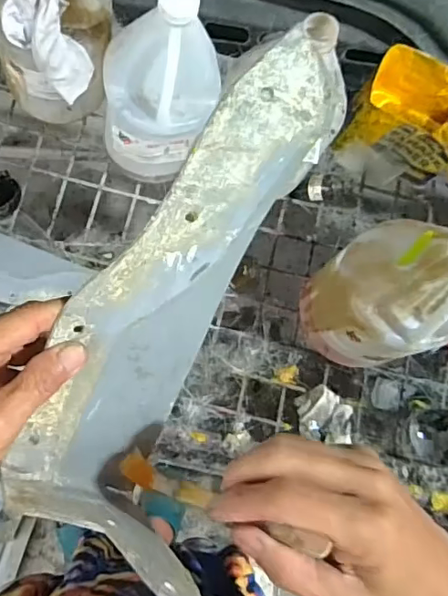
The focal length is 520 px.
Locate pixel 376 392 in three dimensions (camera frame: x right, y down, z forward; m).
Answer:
(0.208, 0.138, 0.780)

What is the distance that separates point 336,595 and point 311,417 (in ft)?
1.547

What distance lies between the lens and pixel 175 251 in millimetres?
269

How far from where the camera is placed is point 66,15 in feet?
2.006

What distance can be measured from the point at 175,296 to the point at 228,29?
141.8cm

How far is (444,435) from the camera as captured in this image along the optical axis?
30.16 inches

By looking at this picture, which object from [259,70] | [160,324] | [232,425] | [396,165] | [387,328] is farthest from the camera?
[396,165]

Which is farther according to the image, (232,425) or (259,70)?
(232,425)

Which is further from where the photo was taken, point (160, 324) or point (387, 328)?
point (387, 328)

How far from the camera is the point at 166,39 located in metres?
0.554

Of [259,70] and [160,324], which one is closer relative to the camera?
[259,70]

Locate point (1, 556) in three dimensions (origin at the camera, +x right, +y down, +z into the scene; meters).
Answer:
(-0.584, 0.678, 1.245)

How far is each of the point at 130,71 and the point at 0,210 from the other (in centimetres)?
27.1

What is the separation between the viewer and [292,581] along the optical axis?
0.248m

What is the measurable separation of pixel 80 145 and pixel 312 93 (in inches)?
24.48

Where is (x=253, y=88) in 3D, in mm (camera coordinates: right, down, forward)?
(11, -99, 255)

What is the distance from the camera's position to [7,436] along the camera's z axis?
0.792ft

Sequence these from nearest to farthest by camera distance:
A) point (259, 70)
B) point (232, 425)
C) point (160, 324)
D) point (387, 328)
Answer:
1. point (259, 70)
2. point (160, 324)
3. point (387, 328)
4. point (232, 425)

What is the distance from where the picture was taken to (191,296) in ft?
0.955

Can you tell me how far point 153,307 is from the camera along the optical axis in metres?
0.281

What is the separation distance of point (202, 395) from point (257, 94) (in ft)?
1.735

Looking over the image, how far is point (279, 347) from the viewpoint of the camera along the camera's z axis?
2.548 feet

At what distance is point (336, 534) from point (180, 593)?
0.254 ft
